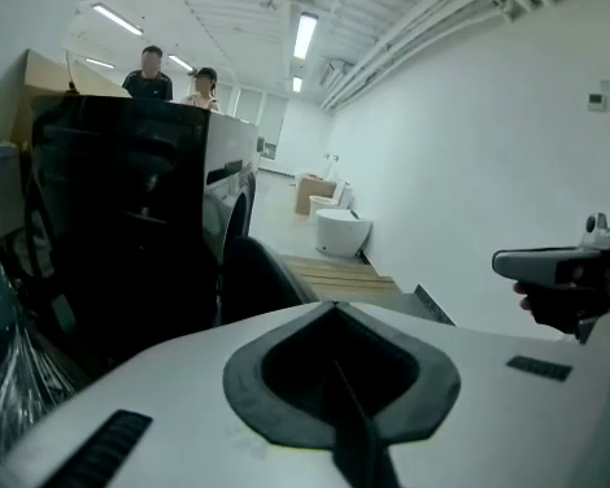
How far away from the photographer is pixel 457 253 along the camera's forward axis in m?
1.050

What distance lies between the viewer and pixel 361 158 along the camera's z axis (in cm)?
269.3

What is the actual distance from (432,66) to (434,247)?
181.6 centimetres

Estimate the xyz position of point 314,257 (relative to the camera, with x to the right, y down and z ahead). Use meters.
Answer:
(0.103, 0.149, 2.116)

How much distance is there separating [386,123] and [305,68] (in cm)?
258.4

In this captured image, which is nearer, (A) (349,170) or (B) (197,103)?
(B) (197,103)

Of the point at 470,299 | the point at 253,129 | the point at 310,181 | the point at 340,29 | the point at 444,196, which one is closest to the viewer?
the point at 253,129

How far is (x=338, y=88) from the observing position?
10.389 feet

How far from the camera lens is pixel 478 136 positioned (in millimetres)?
854

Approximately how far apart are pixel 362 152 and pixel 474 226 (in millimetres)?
2184

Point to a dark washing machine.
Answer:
(133, 216)

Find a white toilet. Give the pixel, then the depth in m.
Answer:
(338,229), 2.068 m

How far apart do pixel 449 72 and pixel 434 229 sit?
4.700 ft

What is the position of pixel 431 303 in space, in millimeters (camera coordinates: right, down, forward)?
(882, 453, 1221)

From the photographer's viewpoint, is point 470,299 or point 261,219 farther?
point 261,219

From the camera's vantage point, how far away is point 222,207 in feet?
1.338

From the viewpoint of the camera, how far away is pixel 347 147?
11.182 ft

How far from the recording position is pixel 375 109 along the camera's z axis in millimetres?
2364

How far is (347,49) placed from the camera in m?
2.034
